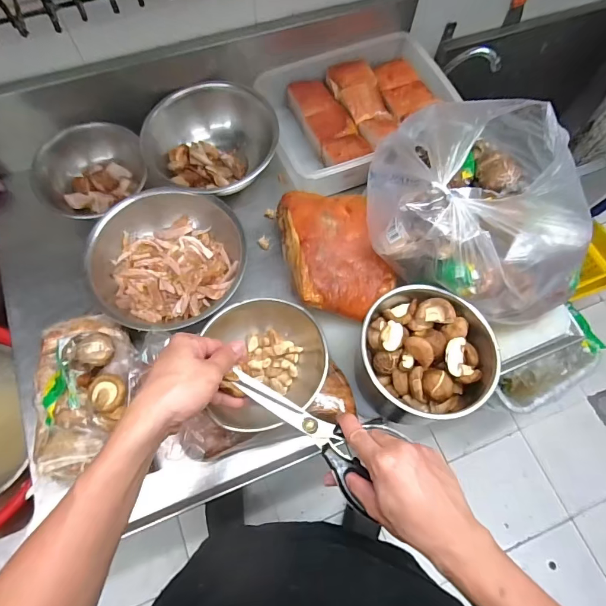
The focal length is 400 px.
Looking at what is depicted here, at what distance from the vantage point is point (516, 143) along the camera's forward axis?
55.2 centimetres

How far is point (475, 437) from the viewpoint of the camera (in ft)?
4.588

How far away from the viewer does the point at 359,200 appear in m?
0.656

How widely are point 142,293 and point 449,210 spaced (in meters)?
0.480

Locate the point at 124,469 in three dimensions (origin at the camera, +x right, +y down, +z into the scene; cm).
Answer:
(-15.3, 14.3, 34.3)

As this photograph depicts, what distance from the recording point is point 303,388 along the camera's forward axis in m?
0.543

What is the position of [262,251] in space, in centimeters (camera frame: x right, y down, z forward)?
(-7.2, -9.2, 71.5)

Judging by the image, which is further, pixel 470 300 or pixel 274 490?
pixel 274 490

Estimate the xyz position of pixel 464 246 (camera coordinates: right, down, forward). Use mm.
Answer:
(207, -72, 511)

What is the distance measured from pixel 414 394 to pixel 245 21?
691mm

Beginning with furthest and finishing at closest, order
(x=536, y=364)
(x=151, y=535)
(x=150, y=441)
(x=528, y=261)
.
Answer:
(x=151, y=535) → (x=536, y=364) → (x=528, y=261) → (x=150, y=441)

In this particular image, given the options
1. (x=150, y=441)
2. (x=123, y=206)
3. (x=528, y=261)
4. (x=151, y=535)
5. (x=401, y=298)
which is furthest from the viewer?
(x=151, y=535)

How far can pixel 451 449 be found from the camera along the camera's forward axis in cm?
139.0

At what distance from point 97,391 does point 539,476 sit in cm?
146.2

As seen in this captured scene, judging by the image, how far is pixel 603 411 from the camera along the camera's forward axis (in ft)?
4.770

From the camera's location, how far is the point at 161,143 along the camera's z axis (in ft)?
2.338

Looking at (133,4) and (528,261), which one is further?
(133,4)

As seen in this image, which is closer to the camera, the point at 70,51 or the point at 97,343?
the point at 97,343

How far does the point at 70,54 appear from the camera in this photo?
68.0 centimetres

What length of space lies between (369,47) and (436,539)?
0.852 metres

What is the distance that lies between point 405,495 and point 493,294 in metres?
0.293

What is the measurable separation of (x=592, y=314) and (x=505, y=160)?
1418 mm

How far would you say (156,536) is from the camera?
1.283 m
